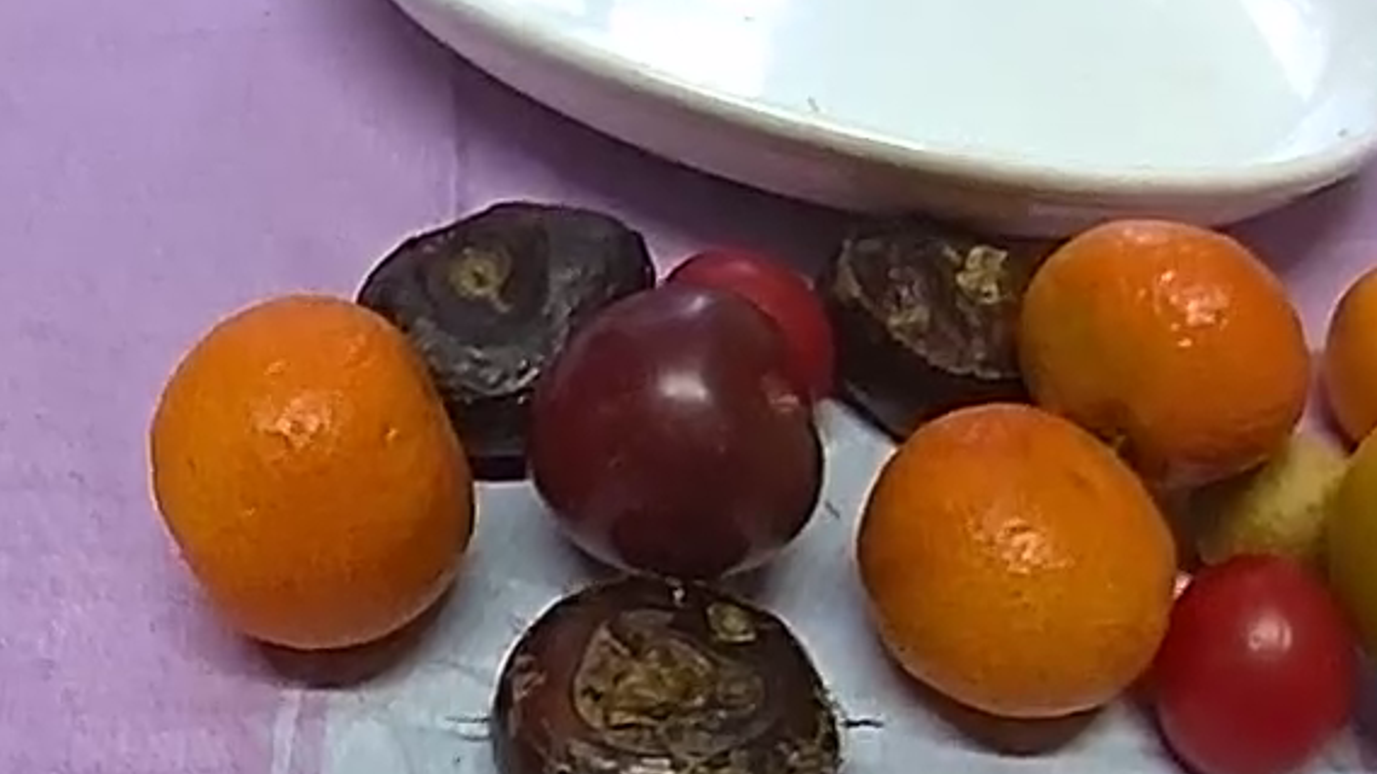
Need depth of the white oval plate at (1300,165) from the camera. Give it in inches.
roughly 9.0 in
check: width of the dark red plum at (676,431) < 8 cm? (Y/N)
Y
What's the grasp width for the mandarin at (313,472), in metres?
roughly 0.037 m
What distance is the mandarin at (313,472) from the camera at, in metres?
roughly 0.175 m
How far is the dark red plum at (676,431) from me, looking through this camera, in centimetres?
roughly 18.3 cm
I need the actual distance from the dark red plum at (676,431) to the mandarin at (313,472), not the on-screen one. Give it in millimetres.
roughly 45 mm
